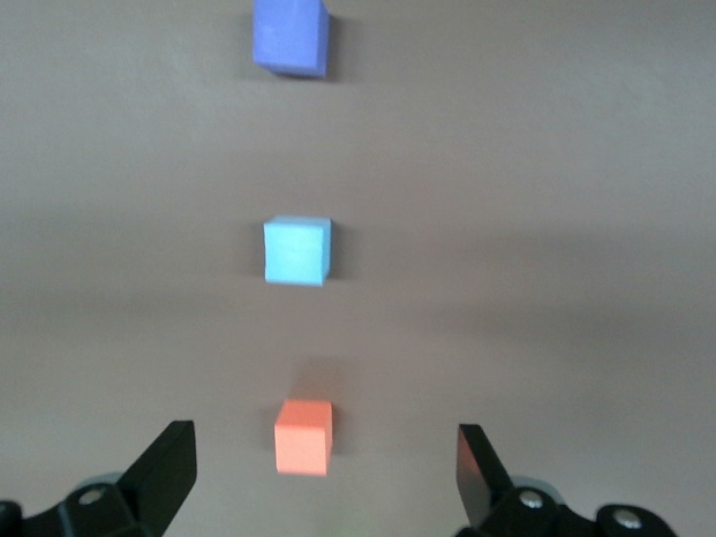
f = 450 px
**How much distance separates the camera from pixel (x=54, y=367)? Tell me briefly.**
The distance from the camera to pixel (x=54, y=367) is 58.7 centimeters.

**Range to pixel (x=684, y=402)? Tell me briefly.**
From where the picture was taken, pixel (x=684, y=402) is about 54.2 centimeters away.

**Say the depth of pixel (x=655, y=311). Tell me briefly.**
The distance between the lens and pixel (x=655, y=311) is 51.4 centimeters.

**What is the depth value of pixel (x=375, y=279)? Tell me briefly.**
Along the camera's viewing axis, pixel (x=375, y=279) is 52.6 centimeters out.

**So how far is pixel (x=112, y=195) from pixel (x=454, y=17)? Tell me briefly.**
The vector from pixel (x=112, y=195) to pixel (x=454, y=17) has a length of 42.4 centimeters.

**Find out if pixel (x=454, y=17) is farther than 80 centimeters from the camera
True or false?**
False

